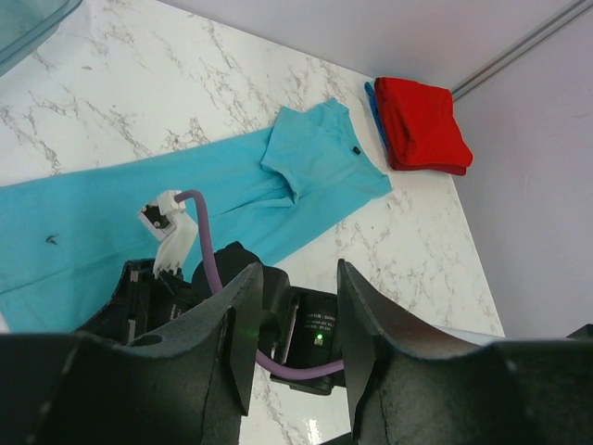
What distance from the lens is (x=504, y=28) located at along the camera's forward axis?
0.796 m

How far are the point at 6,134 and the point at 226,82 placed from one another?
32.3 centimetres

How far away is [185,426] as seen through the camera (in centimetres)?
6.2

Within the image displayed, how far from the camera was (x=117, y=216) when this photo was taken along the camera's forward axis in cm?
43.8

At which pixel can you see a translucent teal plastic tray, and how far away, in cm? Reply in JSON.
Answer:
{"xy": [28, 23], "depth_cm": 40.2}

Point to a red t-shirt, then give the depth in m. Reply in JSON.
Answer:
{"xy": [422, 125], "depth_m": 0.748}

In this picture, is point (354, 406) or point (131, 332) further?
point (131, 332)

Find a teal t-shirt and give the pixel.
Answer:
(139, 213)

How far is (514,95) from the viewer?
2.851ft

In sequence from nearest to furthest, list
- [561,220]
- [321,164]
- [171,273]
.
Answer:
[171,273], [321,164], [561,220]

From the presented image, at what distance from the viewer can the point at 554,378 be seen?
0.102 feet

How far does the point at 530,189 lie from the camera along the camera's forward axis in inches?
32.93

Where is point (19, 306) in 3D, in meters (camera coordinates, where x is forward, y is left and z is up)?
(0.356, 0.279, -0.081)

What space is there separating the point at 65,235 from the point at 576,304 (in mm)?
929

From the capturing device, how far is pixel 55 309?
370 mm

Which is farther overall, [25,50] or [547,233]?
[547,233]

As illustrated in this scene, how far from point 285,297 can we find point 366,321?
19.0cm

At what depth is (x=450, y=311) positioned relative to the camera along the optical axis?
2.403 feet

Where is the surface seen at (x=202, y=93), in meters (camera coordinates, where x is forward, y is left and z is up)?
(0.575, 0.158, 0.208)

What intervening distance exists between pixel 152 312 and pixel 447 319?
0.593 meters
